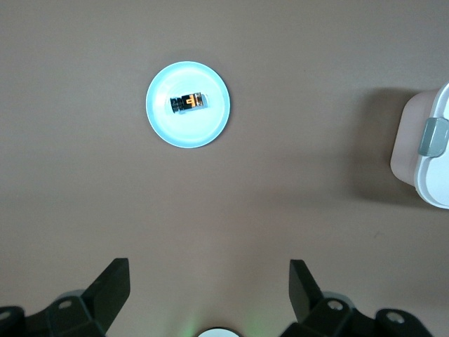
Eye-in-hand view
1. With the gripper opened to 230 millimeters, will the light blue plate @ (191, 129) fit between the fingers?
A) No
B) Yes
B
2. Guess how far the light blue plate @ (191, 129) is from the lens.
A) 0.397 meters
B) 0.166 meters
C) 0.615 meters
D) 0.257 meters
C
